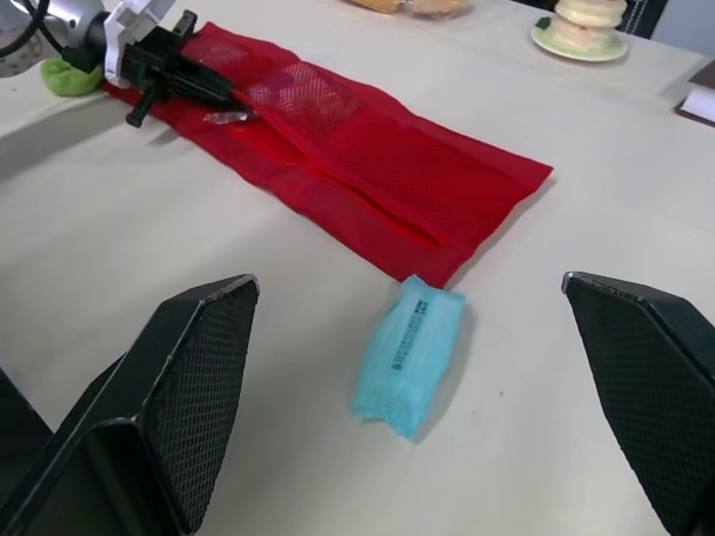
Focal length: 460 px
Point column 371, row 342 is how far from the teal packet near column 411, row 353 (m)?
0.026 metres

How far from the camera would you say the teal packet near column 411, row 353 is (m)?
0.256 metres

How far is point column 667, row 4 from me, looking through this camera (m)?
0.707 metres

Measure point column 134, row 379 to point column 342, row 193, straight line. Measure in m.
0.311 metres

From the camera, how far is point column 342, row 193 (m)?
0.363 metres

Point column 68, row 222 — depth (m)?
0.352 metres

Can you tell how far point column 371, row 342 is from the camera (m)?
0.269 metres

